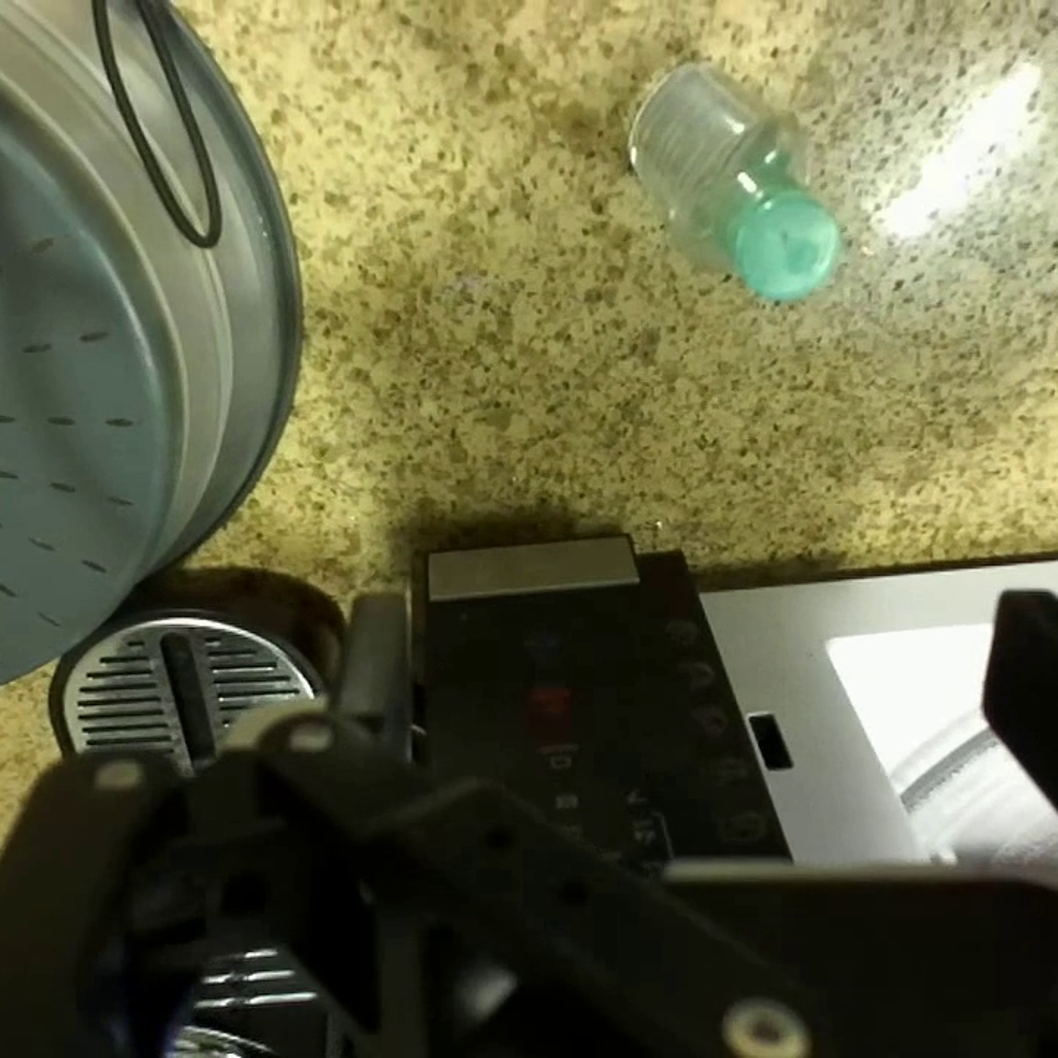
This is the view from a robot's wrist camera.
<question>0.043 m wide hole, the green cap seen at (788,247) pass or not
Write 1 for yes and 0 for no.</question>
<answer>1</answer>
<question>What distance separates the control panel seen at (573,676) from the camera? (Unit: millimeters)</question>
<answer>326 mm</answer>
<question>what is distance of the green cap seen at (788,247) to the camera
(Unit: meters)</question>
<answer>0.232 m</answer>
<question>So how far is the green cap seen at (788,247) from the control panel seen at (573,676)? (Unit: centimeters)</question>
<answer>14.7 cm</answer>
